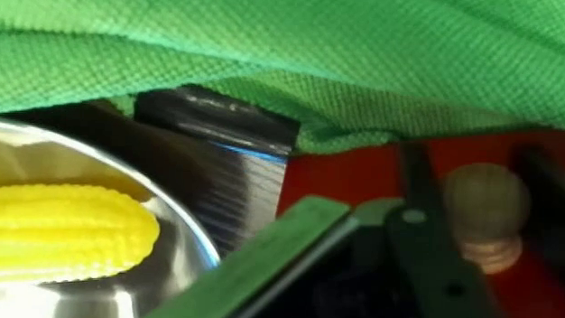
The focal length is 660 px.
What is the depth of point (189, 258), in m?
0.242
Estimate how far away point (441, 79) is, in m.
0.179
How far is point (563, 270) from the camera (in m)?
0.153
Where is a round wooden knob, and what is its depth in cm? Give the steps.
Location: (487, 204)
Opposite edges: (476, 163), (505, 269)
Span in pixels = sqrt((505 - 476)**2 + (269 - 163)**2) = 110 px
Actual span ~ 2.7 cm
Depth = focal length * actual span / span in pixels = 660 * 2.7 / 110 = 16.2 cm
